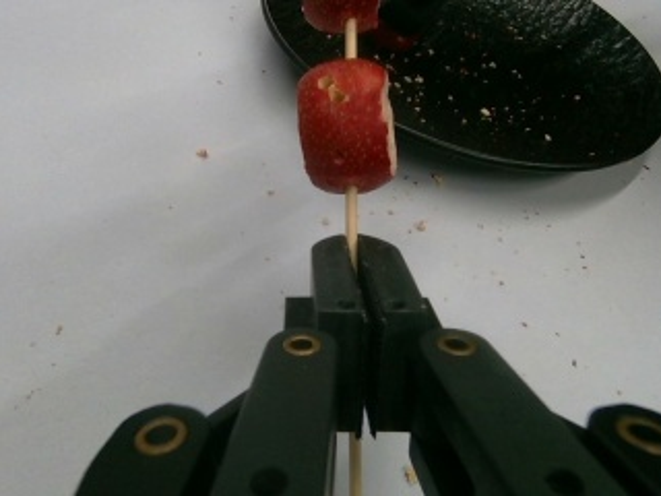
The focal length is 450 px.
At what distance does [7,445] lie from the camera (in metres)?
0.11

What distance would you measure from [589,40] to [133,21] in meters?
0.25

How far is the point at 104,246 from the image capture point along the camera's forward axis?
0.14 m

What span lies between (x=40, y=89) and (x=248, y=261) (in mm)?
119

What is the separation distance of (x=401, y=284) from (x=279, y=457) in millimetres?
43

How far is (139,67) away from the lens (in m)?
0.20

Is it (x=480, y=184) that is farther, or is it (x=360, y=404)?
(x=480, y=184)

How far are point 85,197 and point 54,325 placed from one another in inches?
1.93

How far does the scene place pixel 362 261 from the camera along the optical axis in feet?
0.31

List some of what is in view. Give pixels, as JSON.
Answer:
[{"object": "thin wooden skewer", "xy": [352, 211]}]

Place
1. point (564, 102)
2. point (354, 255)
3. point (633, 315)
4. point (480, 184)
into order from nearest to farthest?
1. point (354, 255)
2. point (633, 315)
3. point (480, 184)
4. point (564, 102)

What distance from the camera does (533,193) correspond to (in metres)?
0.20

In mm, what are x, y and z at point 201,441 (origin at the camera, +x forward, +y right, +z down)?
(55, -16, 24)

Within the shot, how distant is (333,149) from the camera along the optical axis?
0.291 feet

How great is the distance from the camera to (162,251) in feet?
0.48

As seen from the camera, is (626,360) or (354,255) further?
(626,360)

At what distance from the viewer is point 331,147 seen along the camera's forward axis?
89 mm

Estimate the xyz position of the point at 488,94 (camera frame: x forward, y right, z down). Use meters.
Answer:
(0.223, 0.077, -0.075)
